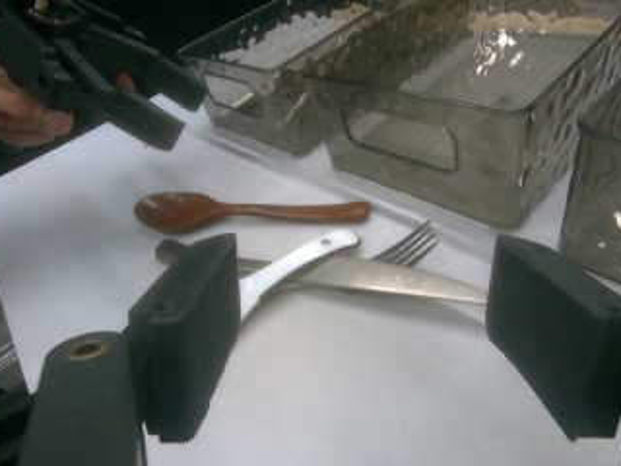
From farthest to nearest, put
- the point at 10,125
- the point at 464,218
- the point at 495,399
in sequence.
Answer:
the point at 10,125, the point at 464,218, the point at 495,399

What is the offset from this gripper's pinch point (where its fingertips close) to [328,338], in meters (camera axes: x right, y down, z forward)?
(-0.003, 0.048, 0.105)

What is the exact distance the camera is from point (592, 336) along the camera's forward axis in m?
0.066

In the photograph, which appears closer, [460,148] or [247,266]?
[460,148]

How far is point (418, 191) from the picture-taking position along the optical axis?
26.7cm

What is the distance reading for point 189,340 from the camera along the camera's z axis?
0.069 meters

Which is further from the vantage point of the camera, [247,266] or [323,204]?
[323,204]

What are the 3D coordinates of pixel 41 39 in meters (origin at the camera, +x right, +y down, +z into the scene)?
(-0.154, -0.111, 0.246)

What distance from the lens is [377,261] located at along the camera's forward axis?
240 mm

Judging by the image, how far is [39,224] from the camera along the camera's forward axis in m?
0.386

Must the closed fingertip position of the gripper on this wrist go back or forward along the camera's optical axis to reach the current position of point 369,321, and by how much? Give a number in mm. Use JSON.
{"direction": "forward", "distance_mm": 106}

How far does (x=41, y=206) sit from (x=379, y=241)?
33.7 cm

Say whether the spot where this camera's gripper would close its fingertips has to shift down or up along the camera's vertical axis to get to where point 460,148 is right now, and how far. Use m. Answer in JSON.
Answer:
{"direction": "up", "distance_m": 0.051}

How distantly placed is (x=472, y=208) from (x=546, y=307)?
172 mm

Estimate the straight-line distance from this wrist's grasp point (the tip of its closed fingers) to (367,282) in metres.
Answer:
0.112

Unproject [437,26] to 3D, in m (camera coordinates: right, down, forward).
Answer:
(0.110, -0.179, 0.360)

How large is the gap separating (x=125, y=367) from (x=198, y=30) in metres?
1.449

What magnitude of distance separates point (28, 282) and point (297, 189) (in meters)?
0.217

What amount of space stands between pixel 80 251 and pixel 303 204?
183 mm

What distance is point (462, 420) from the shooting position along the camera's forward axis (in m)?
0.171

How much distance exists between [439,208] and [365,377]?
0.120 meters

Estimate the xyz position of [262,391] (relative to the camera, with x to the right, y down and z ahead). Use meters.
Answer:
(-0.023, 0.077, 0.206)

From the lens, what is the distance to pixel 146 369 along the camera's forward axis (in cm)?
6.8

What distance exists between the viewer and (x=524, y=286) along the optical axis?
0.084m

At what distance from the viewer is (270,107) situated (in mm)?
331

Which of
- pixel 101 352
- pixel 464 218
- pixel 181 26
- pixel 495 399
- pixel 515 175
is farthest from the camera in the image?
pixel 181 26

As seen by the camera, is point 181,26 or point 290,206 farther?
point 181,26
